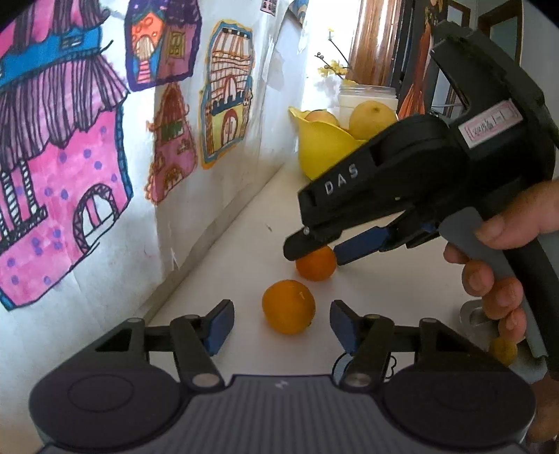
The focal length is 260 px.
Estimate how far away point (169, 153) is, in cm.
11.5
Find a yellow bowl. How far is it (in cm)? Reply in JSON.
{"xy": [325, 144], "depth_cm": 29.0}
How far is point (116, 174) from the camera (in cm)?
8.4
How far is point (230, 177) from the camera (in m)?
0.206
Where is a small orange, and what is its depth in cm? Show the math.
Pixel: (288, 303)
Edges: (279, 281), (298, 332)
Size in pixels = √((298 − 279)² + (332 − 281)²) = 54 px
True size ≈ 3.4 cm
Depth = focal length × true size / size in pixels = 260 × 3.4 / 54 = 16.4 cm
